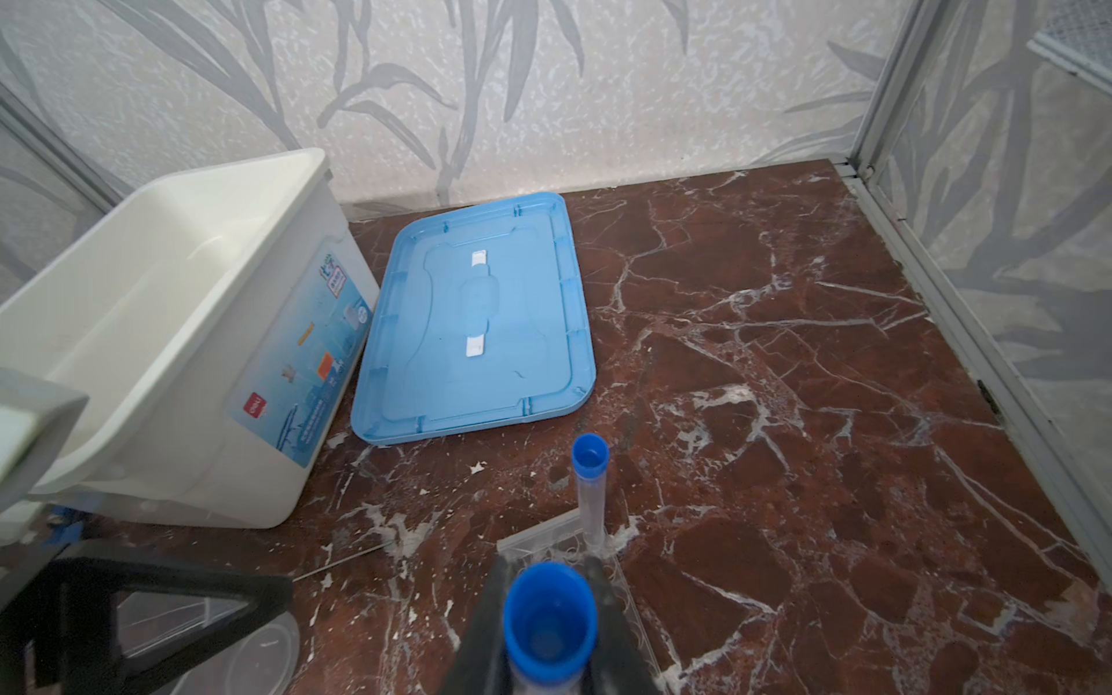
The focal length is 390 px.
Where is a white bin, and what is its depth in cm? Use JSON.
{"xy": [198, 314], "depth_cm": 26.3}
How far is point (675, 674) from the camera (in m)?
0.243
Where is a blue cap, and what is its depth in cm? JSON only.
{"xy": [588, 450], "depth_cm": 16.6}
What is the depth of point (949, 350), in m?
0.329
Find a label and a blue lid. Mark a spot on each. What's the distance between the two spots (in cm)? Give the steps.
Label: at (283, 399), depth ≈ 33.8 cm
Blue lid: at (480, 355), depth ≈ 41.6 cm
Gap across the image ≈ 16.2 cm
Depth gap = 41.6 − 33.8 = 7.8 cm
Total distance = √(gap across the image² + depth gap²) = √(16.2² + 7.8²) = 18.0 cm
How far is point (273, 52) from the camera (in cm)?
51.5
